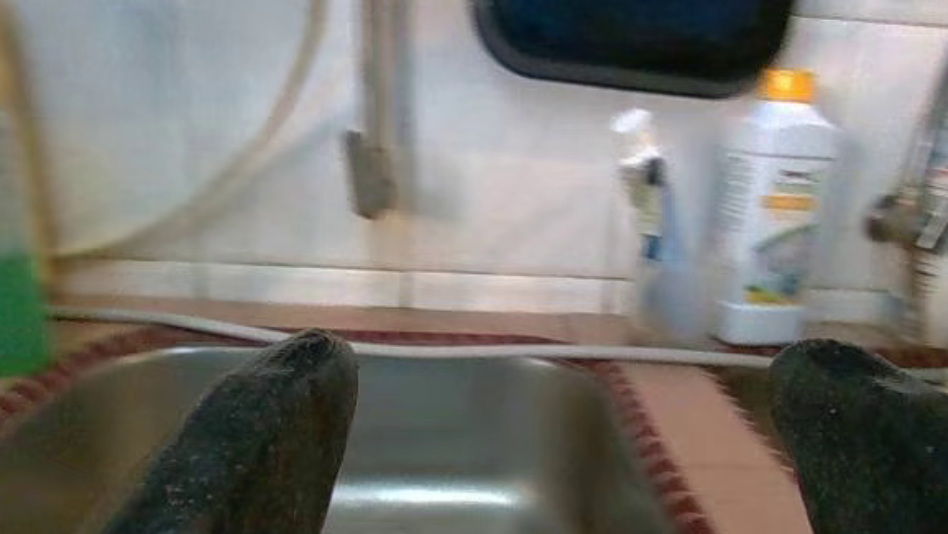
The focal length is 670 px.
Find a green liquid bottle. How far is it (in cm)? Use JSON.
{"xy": [13, 331], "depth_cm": 43.8}
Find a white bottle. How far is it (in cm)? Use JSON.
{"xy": [779, 155], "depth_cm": 52.2}
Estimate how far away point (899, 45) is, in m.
0.570
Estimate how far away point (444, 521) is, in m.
0.565
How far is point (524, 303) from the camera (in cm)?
63.1
